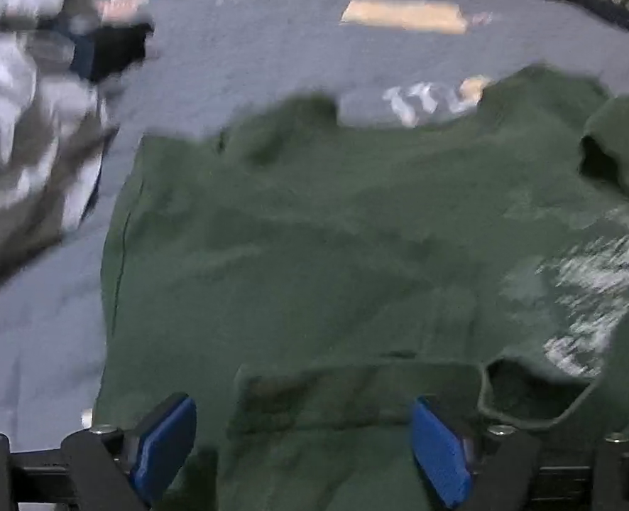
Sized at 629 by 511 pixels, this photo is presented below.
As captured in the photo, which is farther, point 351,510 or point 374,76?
point 374,76

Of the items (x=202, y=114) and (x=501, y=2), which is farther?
(x=501, y=2)

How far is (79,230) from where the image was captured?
29.2cm

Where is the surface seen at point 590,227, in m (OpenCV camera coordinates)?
(0.153, -0.016, 0.266)

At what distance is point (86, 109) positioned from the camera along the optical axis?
348 mm

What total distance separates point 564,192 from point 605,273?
0.238 ft

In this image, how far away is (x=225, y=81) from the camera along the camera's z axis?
0.51 metres

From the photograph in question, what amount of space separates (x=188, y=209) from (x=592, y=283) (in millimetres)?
196

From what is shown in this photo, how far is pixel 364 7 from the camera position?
0.81 m

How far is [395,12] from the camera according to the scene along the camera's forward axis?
0.78 meters

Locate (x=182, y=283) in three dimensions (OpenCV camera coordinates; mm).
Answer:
(-56, 12, 218)

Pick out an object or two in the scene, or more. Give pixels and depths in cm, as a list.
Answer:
- grey-blue quilt [19, 333]: 22.6 cm
- dark green T-shirt [324, 248]: 23.2 cm

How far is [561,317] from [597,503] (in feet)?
0.54

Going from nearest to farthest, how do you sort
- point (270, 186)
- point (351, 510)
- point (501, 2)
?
point (351, 510)
point (270, 186)
point (501, 2)

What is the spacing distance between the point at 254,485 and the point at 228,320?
75 mm

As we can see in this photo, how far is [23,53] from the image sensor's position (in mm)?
309

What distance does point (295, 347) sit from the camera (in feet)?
0.65

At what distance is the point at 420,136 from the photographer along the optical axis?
14.29 inches
